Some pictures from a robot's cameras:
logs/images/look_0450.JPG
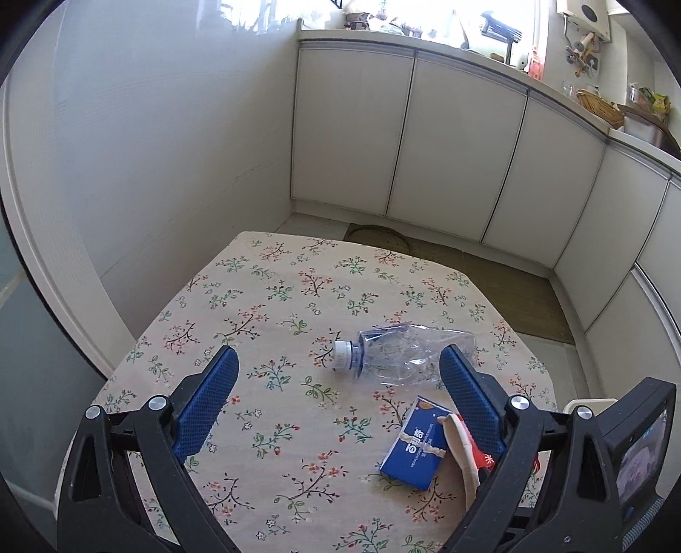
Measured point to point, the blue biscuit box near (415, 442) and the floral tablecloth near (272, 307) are 0.248 m apart.
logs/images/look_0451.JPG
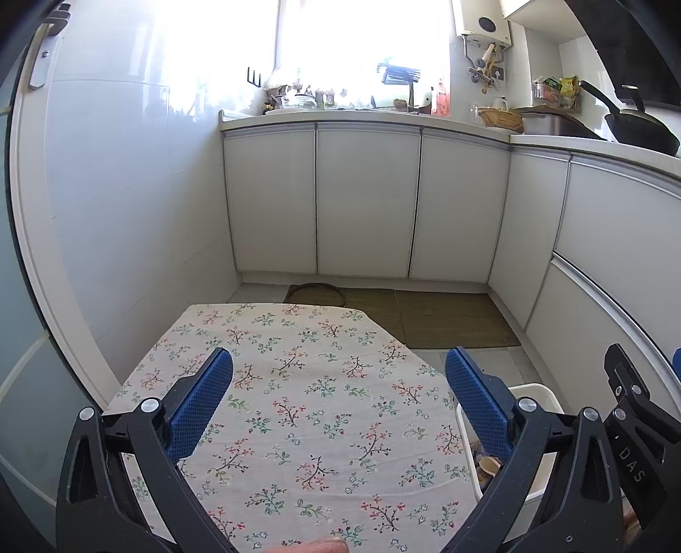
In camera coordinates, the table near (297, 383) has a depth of 0.420 m.
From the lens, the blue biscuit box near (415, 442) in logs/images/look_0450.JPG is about 0.217 m away.
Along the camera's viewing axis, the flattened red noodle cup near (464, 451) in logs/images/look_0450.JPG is 0.180 m out.
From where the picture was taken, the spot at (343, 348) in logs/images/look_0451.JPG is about 0.499 m away.
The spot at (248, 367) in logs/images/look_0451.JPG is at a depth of 0.438 m.
